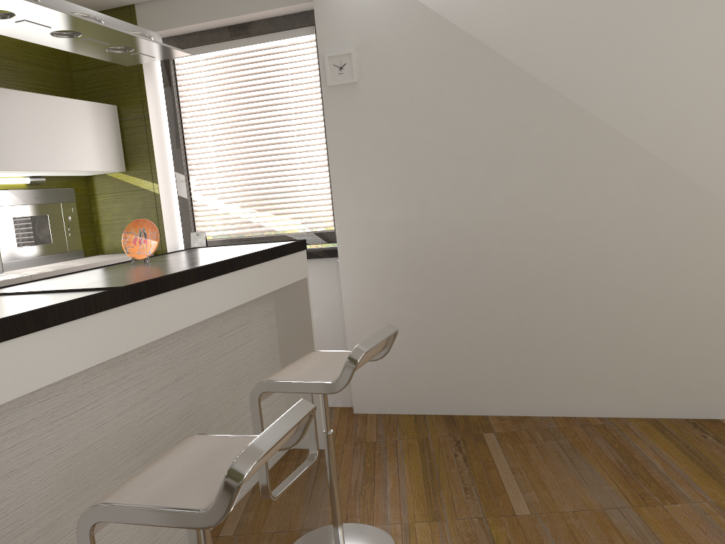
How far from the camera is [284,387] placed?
215 centimetres

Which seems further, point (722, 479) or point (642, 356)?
point (642, 356)

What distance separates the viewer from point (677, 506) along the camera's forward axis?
2525 mm

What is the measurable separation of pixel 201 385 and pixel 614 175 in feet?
7.54

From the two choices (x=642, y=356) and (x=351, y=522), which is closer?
(x=351, y=522)

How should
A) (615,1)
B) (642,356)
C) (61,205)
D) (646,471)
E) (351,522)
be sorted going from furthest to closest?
1. (61,205)
2. (642,356)
3. (615,1)
4. (646,471)
5. (351,522)

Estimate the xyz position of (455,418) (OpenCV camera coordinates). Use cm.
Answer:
(54, 85, 369)

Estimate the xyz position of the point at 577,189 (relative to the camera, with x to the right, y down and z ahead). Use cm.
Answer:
(114, -43, 337)

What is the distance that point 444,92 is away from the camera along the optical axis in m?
3.49

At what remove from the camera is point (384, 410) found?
12.7 feet

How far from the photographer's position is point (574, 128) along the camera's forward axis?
10.9ft

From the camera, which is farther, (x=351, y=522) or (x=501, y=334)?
(x=501, y=334)

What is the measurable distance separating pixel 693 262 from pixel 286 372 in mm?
2236

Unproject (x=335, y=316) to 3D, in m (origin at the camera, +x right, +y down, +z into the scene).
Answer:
(-0.17, 0.28, 3.99)

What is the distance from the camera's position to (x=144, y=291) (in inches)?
78.8

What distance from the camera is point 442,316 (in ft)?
12.1

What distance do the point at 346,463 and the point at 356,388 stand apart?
2.40 ft

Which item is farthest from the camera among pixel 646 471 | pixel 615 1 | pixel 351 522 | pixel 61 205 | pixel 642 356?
pixel 61 205

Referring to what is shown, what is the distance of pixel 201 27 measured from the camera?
13.3 ft

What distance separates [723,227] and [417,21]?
75.6 inches

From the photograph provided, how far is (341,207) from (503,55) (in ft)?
4.00

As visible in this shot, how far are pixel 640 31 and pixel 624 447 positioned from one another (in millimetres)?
2054

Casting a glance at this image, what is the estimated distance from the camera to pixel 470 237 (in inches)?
140
